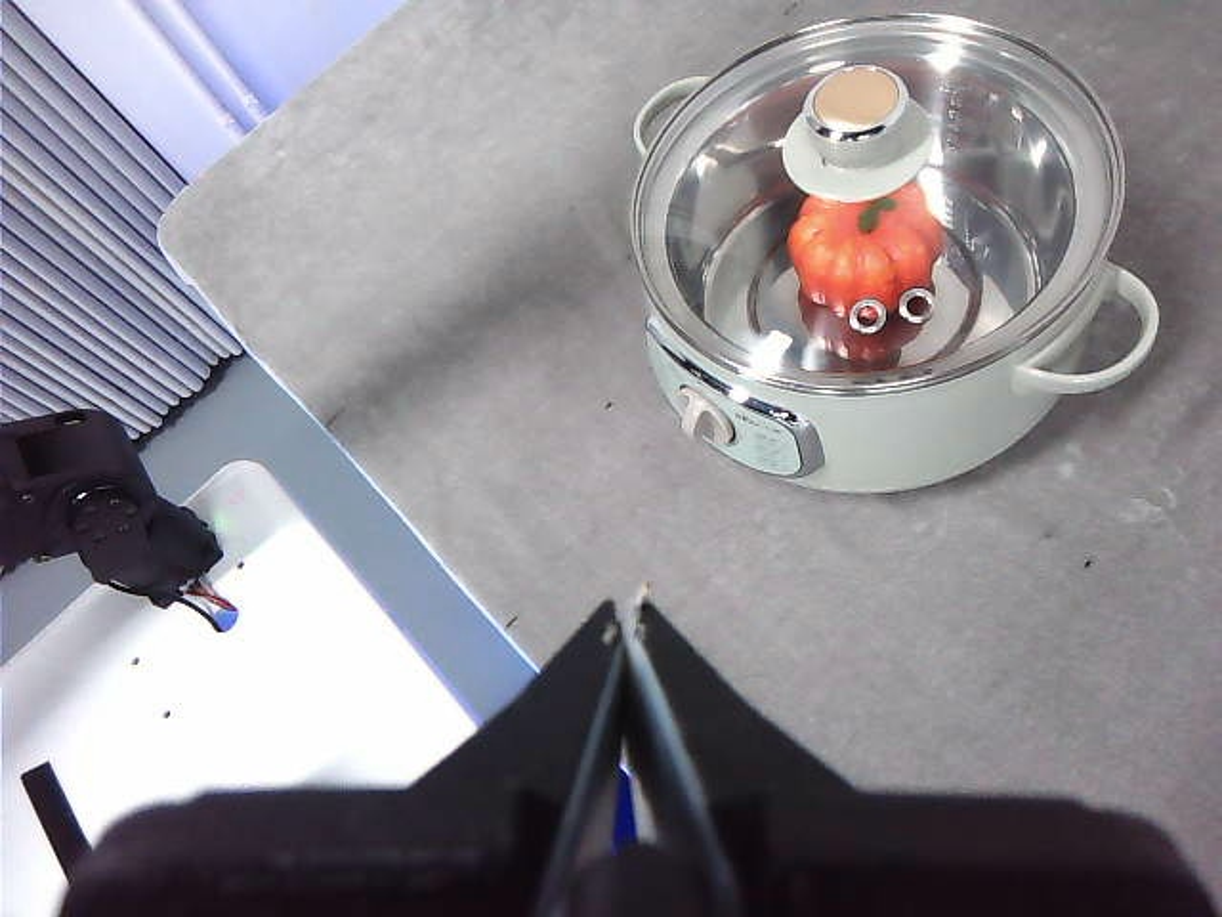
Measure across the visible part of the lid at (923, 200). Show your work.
Actual span ~ 23.9 cm
Edge pixels: (635, 216), (1121, 190)
Span in the image = sqrt((1121 - 635)**2 + (216 - 190)**2) = 487 px
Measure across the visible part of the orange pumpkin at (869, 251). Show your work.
Actual span ~ 7.9 cm
Edge pixels: (794, 262), (941, 241)
Span in the image = sqrt((941 - 794)**2 + (262 - 241)**2) = 148 px
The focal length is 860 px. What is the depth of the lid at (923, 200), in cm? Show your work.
Depth = focal length * actual span / span in the image = 860 * 23.9 / 487 = 42.2 cm
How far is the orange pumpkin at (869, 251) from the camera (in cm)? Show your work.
Depth = focal length * actual span / span in the image = 860 * 7.9 / 148 = 45.9 cm
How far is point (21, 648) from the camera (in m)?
0.645
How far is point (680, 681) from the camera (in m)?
0.101
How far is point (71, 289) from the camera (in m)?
1.408
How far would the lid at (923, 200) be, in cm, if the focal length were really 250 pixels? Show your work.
Depth = focal length * actual span / span in the image = 250 * 23.9 / 487 = 12.3 cm
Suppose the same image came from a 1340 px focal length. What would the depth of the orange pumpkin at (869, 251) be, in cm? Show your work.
Depth = focal length * actual span / span in the image = 1340 * 7.9 / 148 = 71.5 cm
